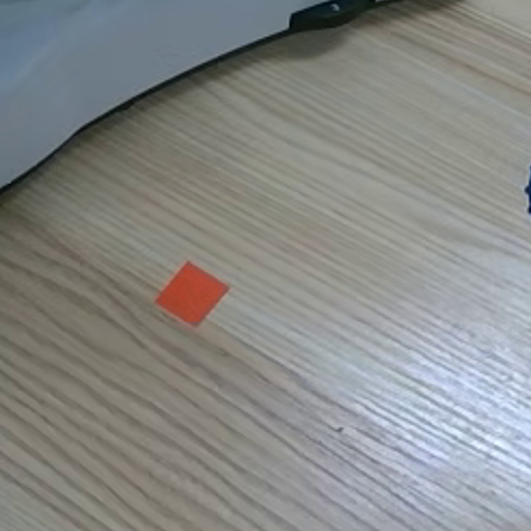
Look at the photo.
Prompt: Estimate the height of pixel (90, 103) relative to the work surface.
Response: It's 3.1 cm up.

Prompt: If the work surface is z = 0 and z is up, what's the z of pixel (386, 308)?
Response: It's 0.0 cm up.

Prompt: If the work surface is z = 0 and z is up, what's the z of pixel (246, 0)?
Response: It's 4.1 cm up.

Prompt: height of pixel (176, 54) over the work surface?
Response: Its height is 2.8 cm.

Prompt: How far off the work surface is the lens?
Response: It's 28.8 cm up.

